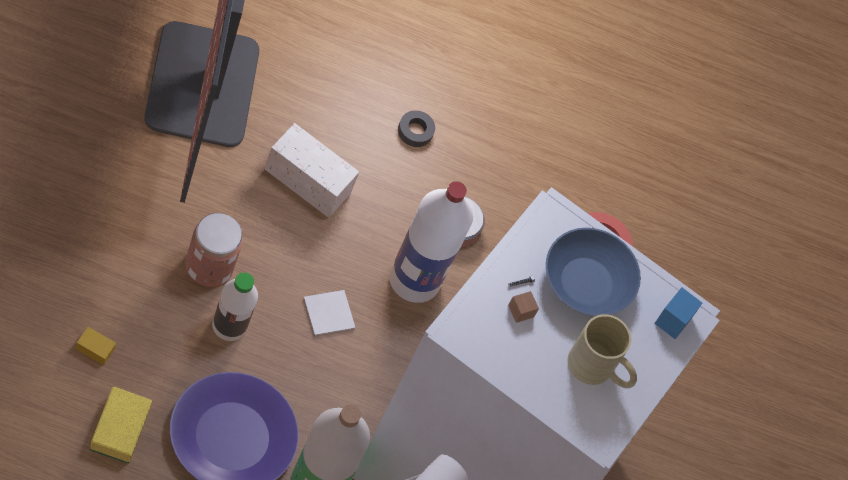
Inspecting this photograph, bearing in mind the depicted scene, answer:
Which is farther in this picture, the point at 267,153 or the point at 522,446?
the point at 267,153

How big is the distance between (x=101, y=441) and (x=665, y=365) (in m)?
0.91

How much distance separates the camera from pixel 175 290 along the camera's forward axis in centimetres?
404.5

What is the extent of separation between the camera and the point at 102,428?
12.690 feet

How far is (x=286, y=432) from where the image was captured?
12.971 feet

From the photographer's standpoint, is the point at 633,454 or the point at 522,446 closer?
the point at 522,446

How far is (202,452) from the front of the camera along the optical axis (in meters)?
3.92

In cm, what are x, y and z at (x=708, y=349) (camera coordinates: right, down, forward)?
(47.9, 18.4, 420.8)

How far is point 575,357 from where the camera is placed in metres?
3.48

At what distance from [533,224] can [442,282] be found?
52.1cm

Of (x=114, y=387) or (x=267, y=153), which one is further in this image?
(x=267, y=153)

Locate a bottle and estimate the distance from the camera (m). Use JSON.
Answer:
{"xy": [333, 446], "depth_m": 3.699}

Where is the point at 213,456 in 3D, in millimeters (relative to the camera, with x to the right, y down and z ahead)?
(-330, 340, 3921)

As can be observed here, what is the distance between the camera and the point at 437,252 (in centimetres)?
397.2

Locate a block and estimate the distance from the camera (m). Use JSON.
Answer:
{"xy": [678, 313], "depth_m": 3.534}

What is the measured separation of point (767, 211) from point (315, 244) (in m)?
0.81

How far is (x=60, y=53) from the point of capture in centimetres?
420.3

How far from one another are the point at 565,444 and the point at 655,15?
4.141 feet

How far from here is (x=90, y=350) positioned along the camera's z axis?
3938mm
